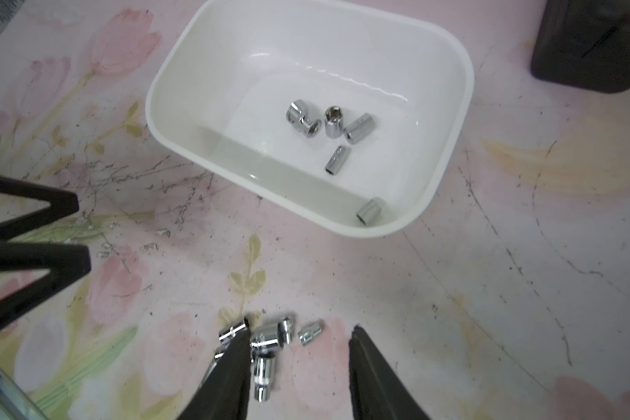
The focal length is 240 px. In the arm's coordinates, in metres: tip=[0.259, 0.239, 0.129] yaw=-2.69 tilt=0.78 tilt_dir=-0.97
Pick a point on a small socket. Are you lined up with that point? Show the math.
Small socket: at (337, 160)
Where the gripper would land if it went straight down: (318, 313)
Gap right in the image ≈ 0.022 m
Gap up in the image ≈ 0.130 m
Image right, in the arm's axes = (cos(yaw), sin(yaw)) = (cos(-2.69), sin(-2.69)) = (-0.900, -0.436)
Image up, in the arm's axes = (-sin(yaw), cos(yaw)) = (0.436, -0.900)
Move = gap right × image right + gap up × image up = 0.022 × (-0.900, -0.436) + 0.130 × (0.436, -0.900) = (0.037, -0.127) m
New position = tip + move = (0.259, 0.239) + (0.037, -0.127) = (0.296, 0.112) m
Length of the move = √(0.037² + (-0.127)²) = 0.132 m
Lined up (within 0.02 m)? 0.132 ≥ 0.02, so no
